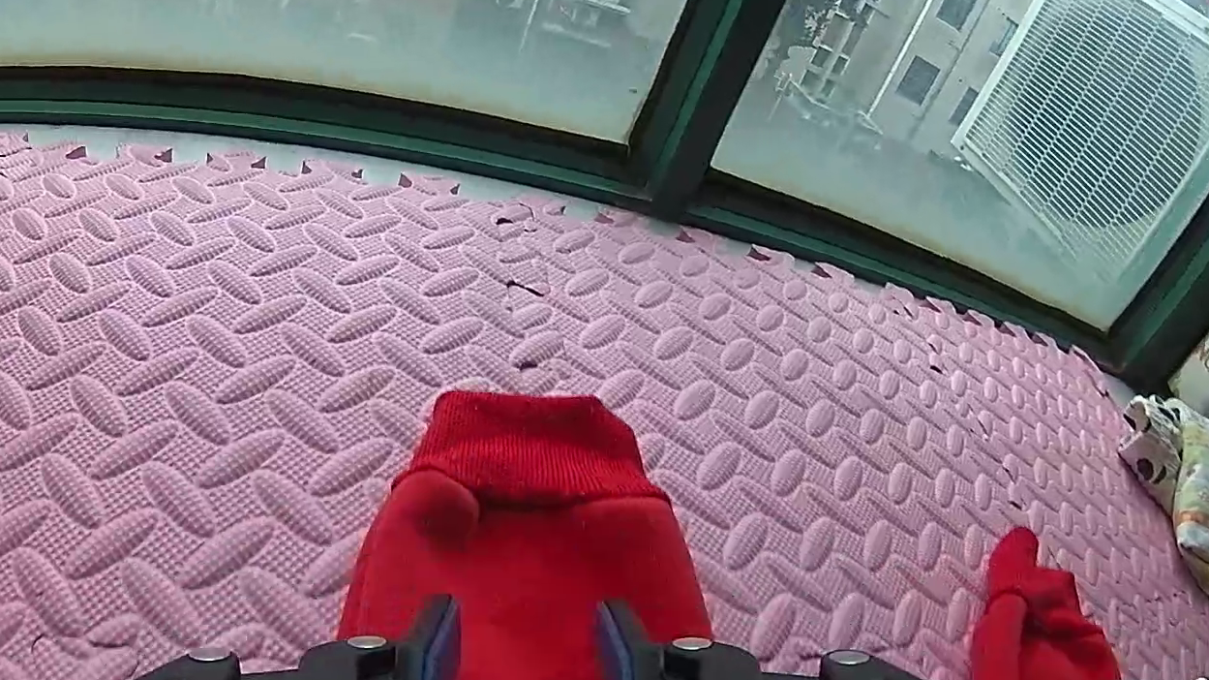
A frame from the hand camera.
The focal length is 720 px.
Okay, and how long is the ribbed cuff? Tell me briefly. 7.4 centimetres, roughly.
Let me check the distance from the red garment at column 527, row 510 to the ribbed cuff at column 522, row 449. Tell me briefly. It comes to 2.1 centimetres.
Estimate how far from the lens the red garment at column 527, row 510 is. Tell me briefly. 22.3 centimetres, roughly.
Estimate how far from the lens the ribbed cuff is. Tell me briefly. The camera is 23.3 centimetres from the ribbed cuff.
